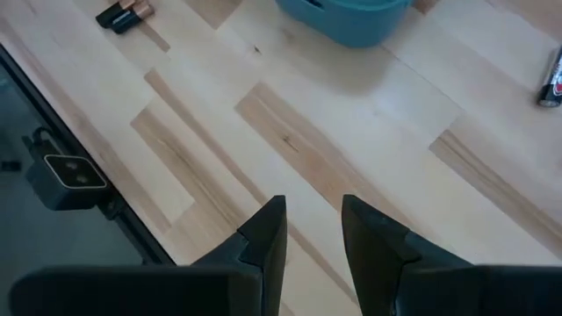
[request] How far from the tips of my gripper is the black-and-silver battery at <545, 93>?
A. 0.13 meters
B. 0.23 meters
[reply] B.
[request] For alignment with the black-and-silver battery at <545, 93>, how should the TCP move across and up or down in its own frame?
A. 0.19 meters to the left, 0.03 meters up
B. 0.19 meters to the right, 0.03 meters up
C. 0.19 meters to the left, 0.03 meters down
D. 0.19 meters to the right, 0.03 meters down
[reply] B.
